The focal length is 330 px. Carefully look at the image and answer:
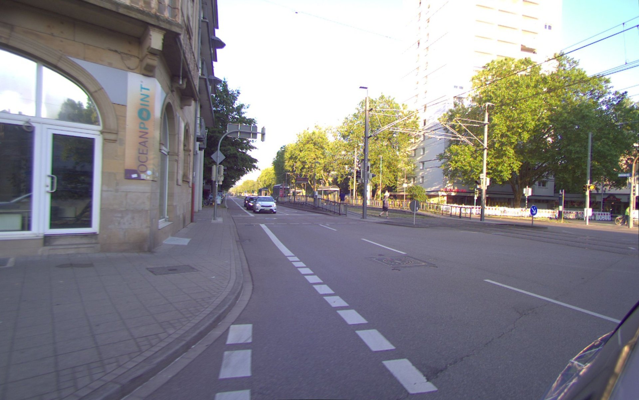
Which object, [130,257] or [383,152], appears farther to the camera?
[383,152]

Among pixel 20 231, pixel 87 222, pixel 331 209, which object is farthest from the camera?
pixel 331 209

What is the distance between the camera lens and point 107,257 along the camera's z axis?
21.1 feet

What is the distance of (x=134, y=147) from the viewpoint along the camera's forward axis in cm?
718

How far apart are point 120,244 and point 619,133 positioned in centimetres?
5416

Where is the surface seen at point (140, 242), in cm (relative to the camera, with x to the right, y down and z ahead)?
(-385, 98, 731)

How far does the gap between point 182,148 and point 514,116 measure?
43488mm

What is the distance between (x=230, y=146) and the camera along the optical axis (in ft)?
116

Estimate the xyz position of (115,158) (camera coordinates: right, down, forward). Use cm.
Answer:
(-420, -77, 697)

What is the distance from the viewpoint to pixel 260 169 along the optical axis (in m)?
40.0

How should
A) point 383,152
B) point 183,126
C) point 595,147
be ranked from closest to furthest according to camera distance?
point 183,126 < point 595,147 < point 383,152

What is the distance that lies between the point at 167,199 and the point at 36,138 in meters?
4.39

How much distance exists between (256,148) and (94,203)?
1281 inches

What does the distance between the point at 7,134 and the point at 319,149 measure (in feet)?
228

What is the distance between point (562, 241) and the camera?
11.6 m

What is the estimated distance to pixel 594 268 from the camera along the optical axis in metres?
7.25

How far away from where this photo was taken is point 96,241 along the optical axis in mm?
6918

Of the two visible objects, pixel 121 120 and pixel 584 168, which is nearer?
pixel 121 120

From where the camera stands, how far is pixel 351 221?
19.2 m

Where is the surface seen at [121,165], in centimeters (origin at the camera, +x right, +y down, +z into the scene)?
(-413, -64, 704)

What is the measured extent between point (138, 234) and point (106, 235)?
23.7 inches

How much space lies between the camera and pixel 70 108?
6.66m

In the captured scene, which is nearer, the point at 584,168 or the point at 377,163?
the point at 584,168
